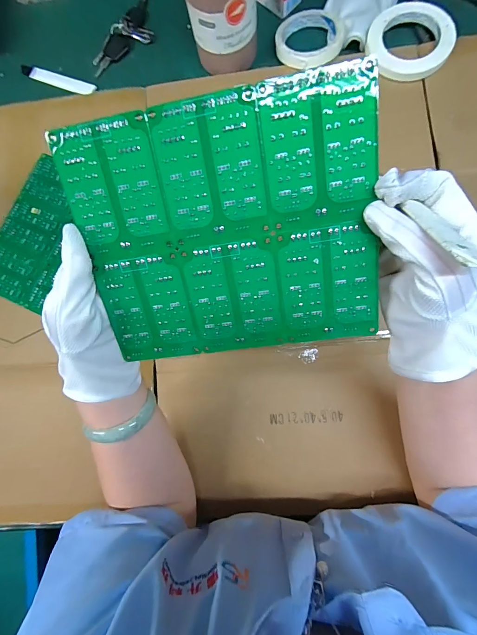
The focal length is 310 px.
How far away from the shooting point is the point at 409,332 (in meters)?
0.23

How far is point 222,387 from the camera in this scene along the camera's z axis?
403mm

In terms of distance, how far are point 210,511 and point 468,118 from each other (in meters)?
0.61

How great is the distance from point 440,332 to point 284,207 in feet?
0.43

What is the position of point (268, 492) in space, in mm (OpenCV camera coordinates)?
(37, 213, 383)

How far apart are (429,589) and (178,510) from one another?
8.84 inches

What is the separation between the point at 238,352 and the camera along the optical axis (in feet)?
1.33

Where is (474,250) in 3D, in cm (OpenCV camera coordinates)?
(13.0, -3.7, 17.3)

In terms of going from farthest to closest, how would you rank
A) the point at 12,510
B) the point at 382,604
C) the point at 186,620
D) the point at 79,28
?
the point at 79,28
the point at 12,510
the point at 186,620
the point at 382,604

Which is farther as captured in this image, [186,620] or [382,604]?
[186,620]

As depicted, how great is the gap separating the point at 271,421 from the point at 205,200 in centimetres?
28.4

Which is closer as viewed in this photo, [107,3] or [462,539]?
[462,539]

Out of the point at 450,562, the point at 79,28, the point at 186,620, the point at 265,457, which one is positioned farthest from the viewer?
the point at 79,28

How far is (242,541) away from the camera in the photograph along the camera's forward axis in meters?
0.28

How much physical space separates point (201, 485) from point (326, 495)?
152 mm

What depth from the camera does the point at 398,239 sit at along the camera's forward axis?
0.638 feet

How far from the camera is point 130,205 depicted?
22.1 centimetres

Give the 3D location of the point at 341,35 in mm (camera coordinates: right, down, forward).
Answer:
(144, -394, 440)

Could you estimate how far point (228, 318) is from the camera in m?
0.25

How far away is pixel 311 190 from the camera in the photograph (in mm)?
207

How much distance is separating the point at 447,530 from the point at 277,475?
0.580ft

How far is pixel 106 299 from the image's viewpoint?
250 mm

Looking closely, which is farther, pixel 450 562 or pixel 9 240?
pixel 9 240
